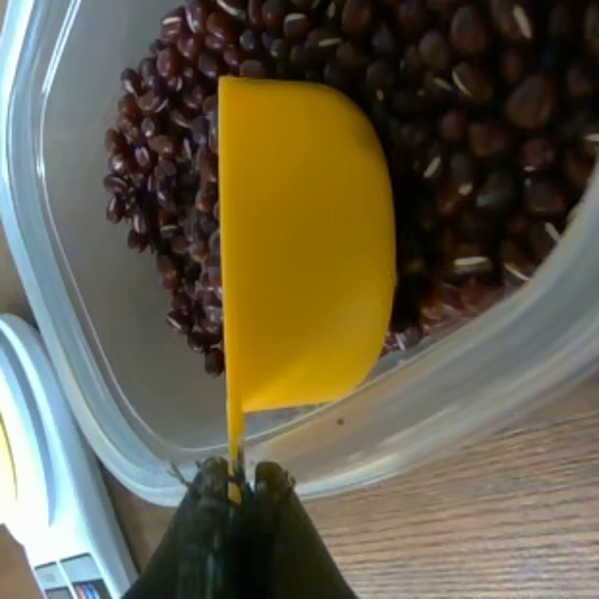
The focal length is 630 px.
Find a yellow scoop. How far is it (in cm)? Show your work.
Position in the image: (306, 201)
Edge pixels: (303, 83), (312, 402)
Size in pixels = √((312 − 303)² + (402 − 83)²) = 319 px
True size ≈ 5.5 cm
Depth = focal length × true size / size in pixels = 630 × 5.5 / 319 = 10.9 cm
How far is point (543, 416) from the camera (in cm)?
14.1
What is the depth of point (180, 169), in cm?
15.9
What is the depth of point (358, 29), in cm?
11.0
